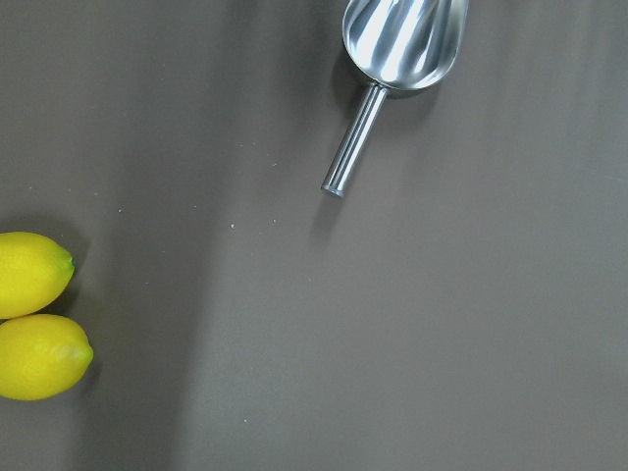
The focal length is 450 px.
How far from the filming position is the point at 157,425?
1.329 feet

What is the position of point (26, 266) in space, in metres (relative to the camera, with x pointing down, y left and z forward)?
(0.024, 0.217, 0.341)

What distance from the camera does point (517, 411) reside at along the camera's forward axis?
0.423 m

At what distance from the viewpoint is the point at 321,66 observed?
39.9 cm

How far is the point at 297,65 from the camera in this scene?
0.398m

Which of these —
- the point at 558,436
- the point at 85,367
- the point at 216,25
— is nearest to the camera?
the point at 85,367

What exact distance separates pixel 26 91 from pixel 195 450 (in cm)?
34.7

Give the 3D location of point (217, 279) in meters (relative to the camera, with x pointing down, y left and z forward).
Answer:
(0.040, 0.087, 0.402)

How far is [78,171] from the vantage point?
39.1 cm

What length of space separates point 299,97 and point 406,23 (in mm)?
108

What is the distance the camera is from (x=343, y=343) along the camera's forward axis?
41.2cm

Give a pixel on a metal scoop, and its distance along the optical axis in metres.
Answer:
[397,44], 0.378 metres

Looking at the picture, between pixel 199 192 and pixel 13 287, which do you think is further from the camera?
pixel 199 192

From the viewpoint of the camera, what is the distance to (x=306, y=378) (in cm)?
41.1

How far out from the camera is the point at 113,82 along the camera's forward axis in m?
0.389

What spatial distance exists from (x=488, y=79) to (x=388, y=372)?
0.918 feet

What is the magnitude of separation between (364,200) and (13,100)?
12.35 inches

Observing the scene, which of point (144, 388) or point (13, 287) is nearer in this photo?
point (13, 287)
